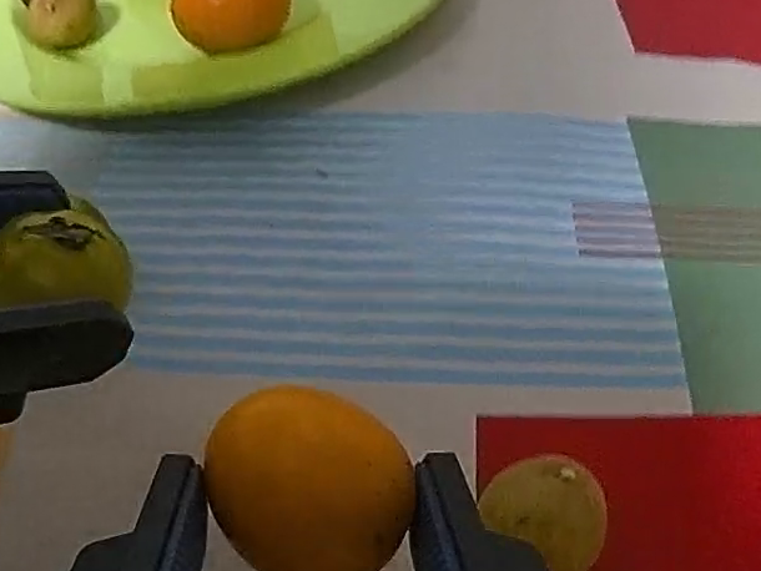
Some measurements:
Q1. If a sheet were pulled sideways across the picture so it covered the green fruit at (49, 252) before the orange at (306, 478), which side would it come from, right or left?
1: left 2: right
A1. 1

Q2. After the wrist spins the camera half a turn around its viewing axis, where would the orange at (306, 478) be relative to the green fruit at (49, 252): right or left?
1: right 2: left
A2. 2

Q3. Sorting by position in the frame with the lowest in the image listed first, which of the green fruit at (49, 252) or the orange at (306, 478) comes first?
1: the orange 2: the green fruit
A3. 1

